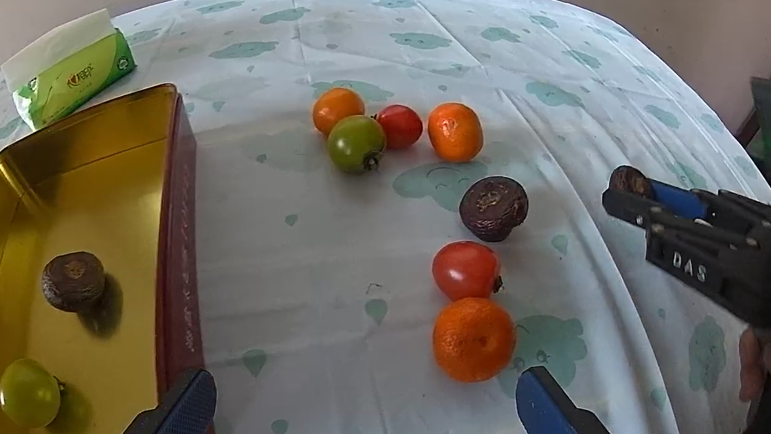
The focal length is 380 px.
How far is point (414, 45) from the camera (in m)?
0.345
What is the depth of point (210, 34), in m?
0.358
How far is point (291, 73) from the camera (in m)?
0.302
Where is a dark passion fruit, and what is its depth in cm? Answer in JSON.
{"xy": [493, 207], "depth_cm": 19.8}
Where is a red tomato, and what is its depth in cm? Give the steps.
Position in the image: (466, 268)
Endpoints: (432, 272), (499, 267)
Size in the image = sqrt((499 - 432)**2 + (272 - 267)**2) = 67 px
Real size ~ 3.3 cm
Depth = focal length * real size / size in the image = 380 * 3.3 / 67 = 18.7 cm
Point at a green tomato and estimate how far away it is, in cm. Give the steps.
Position in the image: (356, 140)
Endpoints: (327, 144), (385, 144)
Size in the image = 385 - 327 = 58 px
Real size ~ 3.5 cm
Depth = focal length * real size / size in the image = 380 * 3.5 / 58 = 22.9 cm
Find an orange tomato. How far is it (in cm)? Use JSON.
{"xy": [455, 138], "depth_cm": 22.3}
